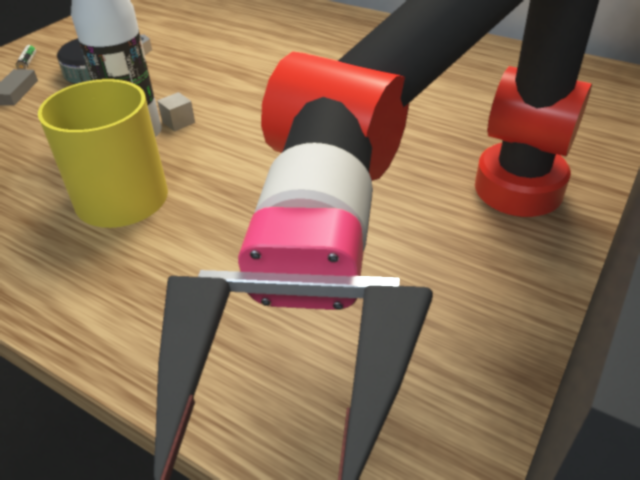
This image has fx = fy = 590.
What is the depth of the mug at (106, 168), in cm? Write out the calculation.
Physical size ~ 13.7 cm
Edges: (85, 82), (121, 226)
Size in the image = sqrt((121 - 85)**2 + (226 - 82)**2) = 148 px
Depth = focal length * physical size / size in the image = 590 * 13.7 / 148 = 54.6 cm
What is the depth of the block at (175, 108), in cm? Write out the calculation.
Physical size ~ 3.8 cm
Edges: (170, 95), (182, 127)
Size in the image = sqrt((182 - 170)**2 + (127 - 95)**2) = 34 px
Depth = focal length * physical size / size in the image = 590 * 3.8 / 34 = 65.9 cm
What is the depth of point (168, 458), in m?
0.20
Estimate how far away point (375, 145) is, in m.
0.34
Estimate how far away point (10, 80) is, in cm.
74.6
